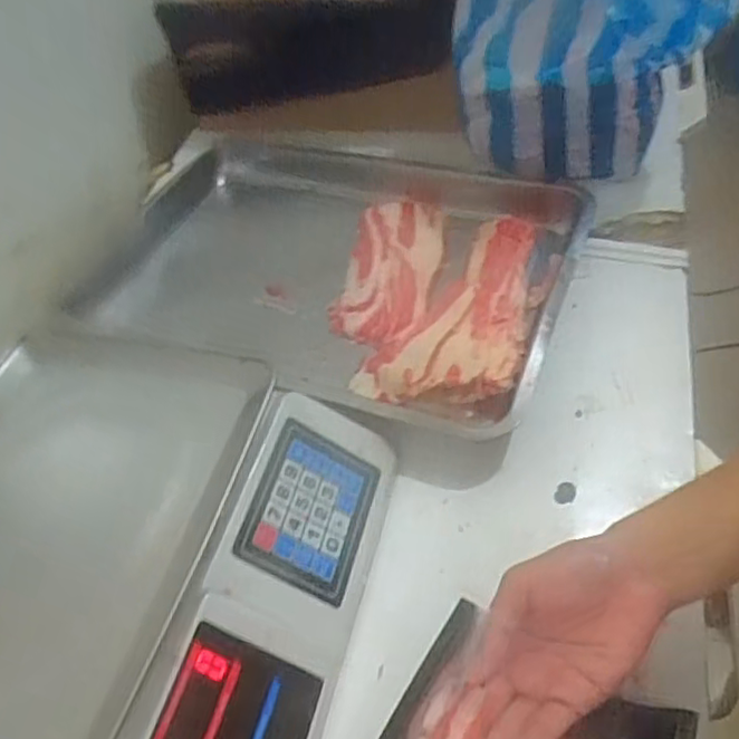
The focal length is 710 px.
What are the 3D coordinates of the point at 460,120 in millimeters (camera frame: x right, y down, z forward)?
(104, -287, 821)

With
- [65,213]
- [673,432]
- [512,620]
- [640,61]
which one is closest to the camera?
[512,620]

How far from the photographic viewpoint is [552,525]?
566mm

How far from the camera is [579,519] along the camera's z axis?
56.5 centimetres

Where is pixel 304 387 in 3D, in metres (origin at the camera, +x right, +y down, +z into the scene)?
(-0.055, 0.015, 0.601)

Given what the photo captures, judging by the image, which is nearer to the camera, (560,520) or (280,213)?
(560,520)

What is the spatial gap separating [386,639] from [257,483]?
0.481 feet

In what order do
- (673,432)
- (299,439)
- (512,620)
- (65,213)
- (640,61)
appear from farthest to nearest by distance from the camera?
(65,213) → (640,61) → (673,432) → (299,439) → (512,620)

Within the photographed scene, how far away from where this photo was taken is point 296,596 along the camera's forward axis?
50.4 cm

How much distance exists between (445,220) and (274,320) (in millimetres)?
225

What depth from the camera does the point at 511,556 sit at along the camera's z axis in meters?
0.56

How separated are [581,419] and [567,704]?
26.4 cm

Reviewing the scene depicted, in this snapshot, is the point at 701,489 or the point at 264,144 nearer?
the point at 701,489

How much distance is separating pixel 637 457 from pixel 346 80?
0.57m

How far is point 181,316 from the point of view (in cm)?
72.9

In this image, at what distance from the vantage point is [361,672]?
1.662ft

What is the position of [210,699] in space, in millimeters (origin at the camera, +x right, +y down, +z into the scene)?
(-99, 205, 444)

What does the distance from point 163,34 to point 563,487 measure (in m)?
0.74

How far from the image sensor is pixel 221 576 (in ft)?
1.56

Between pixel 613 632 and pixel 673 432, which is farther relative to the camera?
pixel 673 432

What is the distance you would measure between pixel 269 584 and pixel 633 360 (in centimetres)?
38.5

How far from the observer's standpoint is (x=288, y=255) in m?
0.78

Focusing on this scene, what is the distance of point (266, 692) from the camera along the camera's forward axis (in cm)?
46.5
